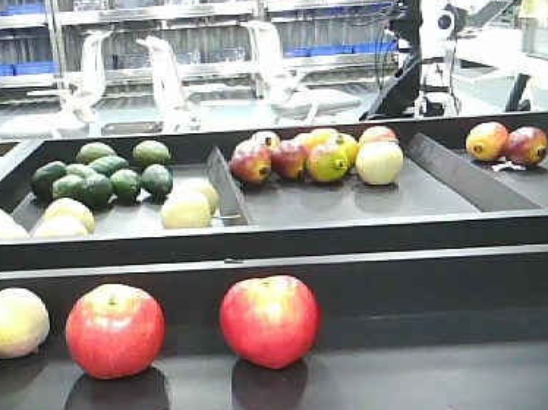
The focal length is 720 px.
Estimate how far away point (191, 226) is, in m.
1.038
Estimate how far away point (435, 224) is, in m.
0.899
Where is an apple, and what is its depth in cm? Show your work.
Location: (115, 331)
Edge pixels: (65, 331), (164, 331)
Size in the image = 164 − 65 = 99 px
Real size ≈ 9.7 cm
Distance from the camera = focal length × real size ÷ size in the image = 720 × 9.7 ÷ 99 = 70.5 cm
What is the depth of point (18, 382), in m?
0.731
